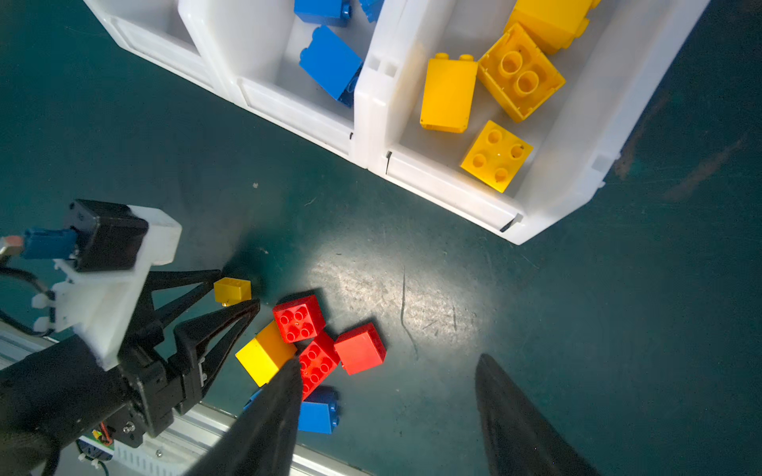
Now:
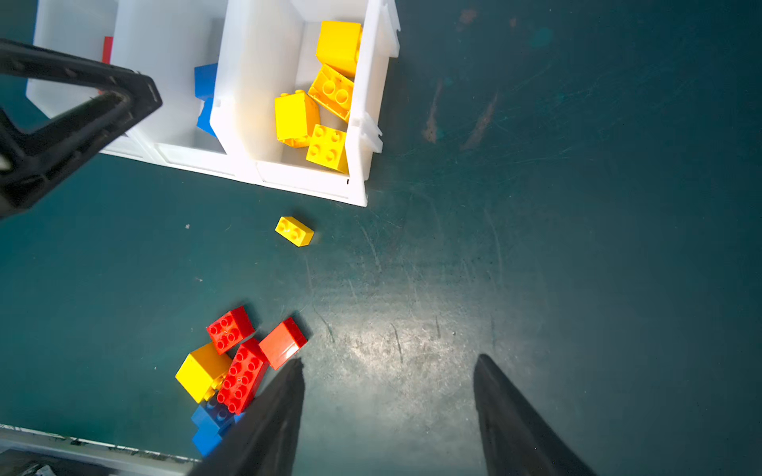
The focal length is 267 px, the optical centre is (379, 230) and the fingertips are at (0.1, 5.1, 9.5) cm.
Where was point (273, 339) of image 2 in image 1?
[351, 344]
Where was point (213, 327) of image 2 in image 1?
[283, 315]
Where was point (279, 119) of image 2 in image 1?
[430, 93]
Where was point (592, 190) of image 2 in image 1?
out of view
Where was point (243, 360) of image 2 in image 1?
[315, 358]
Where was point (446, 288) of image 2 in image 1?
[571, 345]
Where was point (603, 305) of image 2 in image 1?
out of view
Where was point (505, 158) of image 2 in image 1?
[713, 226]
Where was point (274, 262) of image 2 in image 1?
[364, 258]
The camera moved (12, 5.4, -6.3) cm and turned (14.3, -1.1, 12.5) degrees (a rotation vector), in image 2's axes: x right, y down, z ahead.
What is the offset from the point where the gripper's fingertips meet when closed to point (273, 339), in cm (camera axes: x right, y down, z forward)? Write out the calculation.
In image 1: (351, 344)
Lens distortion: small
Corrected for the turn = (351, 344) rotated by (-14.3, 1.1, -12.5) degrees = (389, 437)
Shift in x = 389 - 273 = 116 px
Pixels from centre = 389 - 379 = 10 px
Depth = (focal length × move right - pixels from centre × move ahead) / shift = (267 × 12 - 10 × (-6.3)) / 116 = (3204 - (-63)) / 116 = 3267 / 116 = 28.2 cm
Right of the camera ≈ -11.2 cm
Down from the camera ≈ 10.7 cm
Offset = (right, down, depth) - fingertips = (-11.2, 10.7, 28.2) - (0.1, 5.1, 9.5) = (-11.3, 5.6, 18.7) cm
Between the fingers? no
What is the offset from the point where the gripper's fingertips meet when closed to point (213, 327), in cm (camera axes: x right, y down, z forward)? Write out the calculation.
In image 1: (283, 315)
Lens distortion: small
Corrected for the turn = (283, 315) rotated by (-14.3, 1.1, -12.5) degrees = (307, 417)
Shift in x = 307 - 213 = 94 px
Pixels from centre = 307 - 379 = -72 px
Depth = (focal length × move right - pixels from centre × move ahead) / shift = (267 × 12 - (-72) × (-6.3)) / 94 = (3204 - 453.6) / 94 = 2750.4 / 94 = 29.3 cm
Right of the camera ≈ -18.3 cm
Down from the camera ≈ 10.0 cm
Offset = (right, down, depth) - fingertips = (-18.3, 10.0, 29.3) - (0.1, 5.1, 9.5) = (-18.4, 4.9, 19.8) cm
Between the fingers? no
